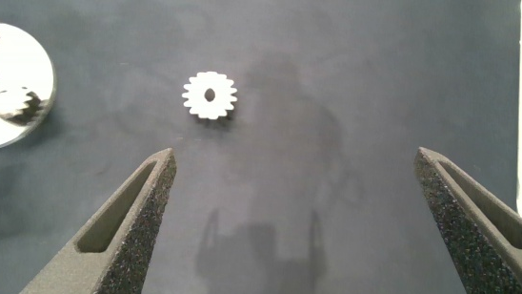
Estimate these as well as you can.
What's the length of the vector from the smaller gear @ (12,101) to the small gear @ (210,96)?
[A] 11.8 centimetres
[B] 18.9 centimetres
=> [B]
